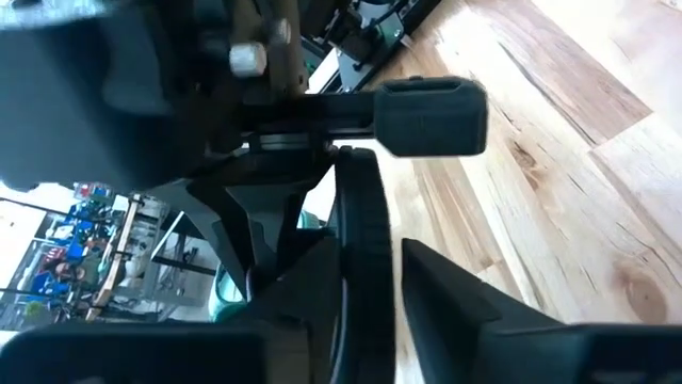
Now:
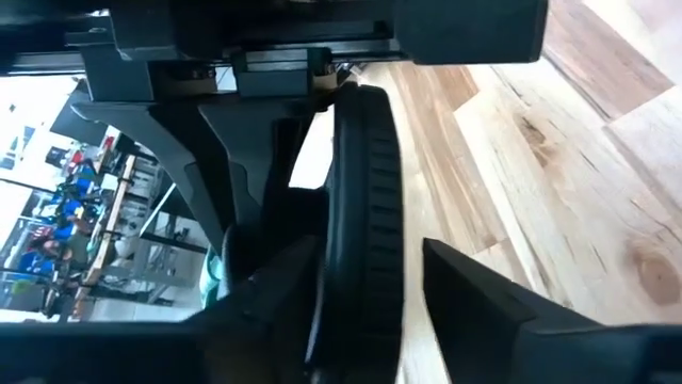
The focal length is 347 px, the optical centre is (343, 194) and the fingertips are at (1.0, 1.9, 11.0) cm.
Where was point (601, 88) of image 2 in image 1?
[586, 114]
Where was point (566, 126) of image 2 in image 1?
[554, 150]
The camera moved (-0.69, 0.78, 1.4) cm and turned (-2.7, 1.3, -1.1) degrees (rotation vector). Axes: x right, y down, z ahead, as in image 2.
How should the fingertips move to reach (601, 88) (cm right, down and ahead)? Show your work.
In image 1: (586, 114)
Lens distortion: small
With the camera's turn undone = (586, 114) rotated by (2.7, -1.3, 1.1) degrees = (579, 103)
Disparity in x = 579 - 601 = -22 px
Pixels from centre = 579 - 343 = 236 px
Depth = (focal length · move right - pixels from centre · move ahead) / disparity = (347 · (-0.69) - 236 · 1.4) / (-22) = (-239.43 - 330.4) / (-22) = -569.83 / (-22) = 25.9 cm
Right of the camera ≈ 19.6 cm
Down from the camera ≈ -8.1 cm
Offset = (right, down, depth) - fingertips = (19.6, -8.1, 25.9) - (1.0, 1.9, 11.0) = (18.6, -10.0, 14.9) cm
Between the fingers? no
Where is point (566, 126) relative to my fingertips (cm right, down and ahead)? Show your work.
In image 1: (554, 150)
Lens distortion: small
With the camera's turn undone = (554, 150) rotated by (2.7, -1.3, 1.1) degrees = (546, 138)
Disparity in x = 546 - 566 = -20 px
Pixels from centre = 546 - 343 = 203 px
Depth = (focal length · move right - pixels from centre · move ahead) / disparity = (347 · (-0.69) - 203 · 1.4) / (-20) = (-239.43 - 284.2) / (-20) = -523.63 / (-20) = 26.2 cm
Right of the camera ≈ 17.1 cm
Down from the camera ≈ -5.2 cm
Offset = (right, down, depth) - fingertips = (17.1, -5.2, 26.2) - (1.0, 1.9, 11.0) = (16.1, -7.1, 15.2) cm
Between the fingers? no
